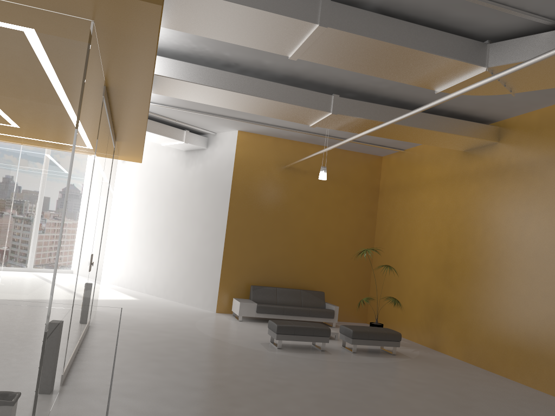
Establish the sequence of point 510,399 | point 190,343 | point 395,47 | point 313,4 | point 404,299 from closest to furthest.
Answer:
point 313,4
point 395,47
point 510,399
point 190,343
point 404,299

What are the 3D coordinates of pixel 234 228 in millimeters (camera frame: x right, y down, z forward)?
(-1045, 512, 11802)

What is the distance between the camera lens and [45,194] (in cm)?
355

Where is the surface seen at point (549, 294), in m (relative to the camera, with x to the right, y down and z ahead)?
(4.17, 1.33, 7.36)

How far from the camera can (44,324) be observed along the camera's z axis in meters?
3.50

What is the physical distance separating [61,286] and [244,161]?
8.26m

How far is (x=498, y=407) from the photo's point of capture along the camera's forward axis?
20.3ft

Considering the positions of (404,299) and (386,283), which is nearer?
(404,299)

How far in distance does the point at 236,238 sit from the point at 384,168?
4418 millimetres

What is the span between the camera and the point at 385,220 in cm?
1249

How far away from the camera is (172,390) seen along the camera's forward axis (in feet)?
17.5

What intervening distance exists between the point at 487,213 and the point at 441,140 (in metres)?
1.60

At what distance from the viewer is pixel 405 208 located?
1162cm

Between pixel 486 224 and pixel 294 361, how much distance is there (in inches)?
173

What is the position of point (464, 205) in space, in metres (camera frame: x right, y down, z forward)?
(3.72, -0.06, 9.54)

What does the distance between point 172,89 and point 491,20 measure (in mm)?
4696

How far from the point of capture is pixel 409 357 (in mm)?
8744

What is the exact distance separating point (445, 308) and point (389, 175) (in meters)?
4.08

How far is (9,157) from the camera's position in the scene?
138 inches

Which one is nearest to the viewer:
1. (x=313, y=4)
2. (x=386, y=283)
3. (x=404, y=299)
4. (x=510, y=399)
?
(x=313, y=4)

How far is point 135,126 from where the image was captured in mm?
7248

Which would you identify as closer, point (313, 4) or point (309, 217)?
point (313, 4)

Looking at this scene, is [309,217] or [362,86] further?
[309,217]
